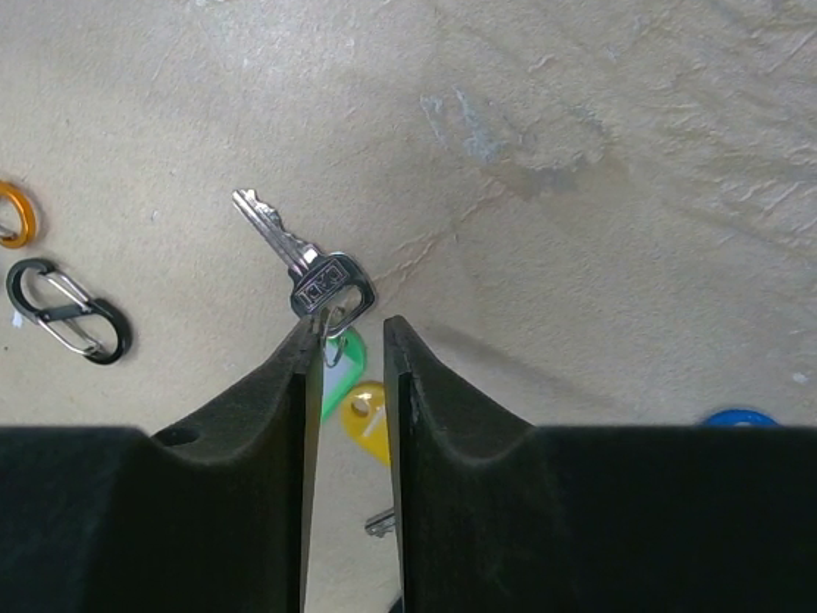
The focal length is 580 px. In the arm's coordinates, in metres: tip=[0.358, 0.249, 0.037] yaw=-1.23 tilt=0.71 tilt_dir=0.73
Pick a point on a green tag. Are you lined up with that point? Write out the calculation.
Green tag: at (344, 374)
Spot straight below the gripper: (375, 304)
Error right in the image ≈ -0.011 m
Error up in the image ≈ -0.024 m
Image right, in the arm's axes = (cos(yaw), sin(yaw)) = (cos(-1.23), sin(-1.23)) = (0.334, -0.942)
Image up, in the arm's axes = (-sin(yaw), cos(yaw)) = (0.942, 0.334)
Move = error right × image right + error up × image up = -0.011 × (0.334, -0.942) + (-0.024) × (0.942, 0.334) = (-0.026, 0.002) m
Goal = tip + move = (0.358, 0.249) + (-0.026, 0.002) = (0.332, 0.251) m
Length of the move = √((-0.026)² + 0.002²) = 0.026 m
Lined up (within 0.02 m)? 0.026 ≥ 0.02, so no
